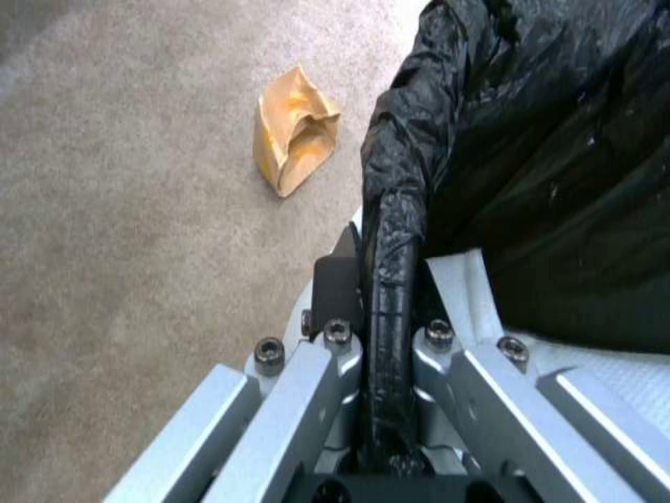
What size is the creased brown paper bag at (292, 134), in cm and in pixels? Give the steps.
Actual span ~ 14.3 cm
Edges: (259, 97), (320, 164)
Span in pixels = sqrt((320 - 259)**2 + (164 - 97)**2) = 91 px
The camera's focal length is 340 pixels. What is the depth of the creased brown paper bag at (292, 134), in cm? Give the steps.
Distance from the camera = focal length * actual span / span in pixels = 340 * 14.3 / 91 = 53.4 cm
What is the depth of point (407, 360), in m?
0.095
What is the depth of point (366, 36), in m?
0.821
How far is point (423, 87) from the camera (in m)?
0.127
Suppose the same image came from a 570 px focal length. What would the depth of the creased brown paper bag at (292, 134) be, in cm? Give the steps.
Distance from the camera = focal length * actual span / span in pixels = 570 * 14.3 / 91 = 89.6 cm
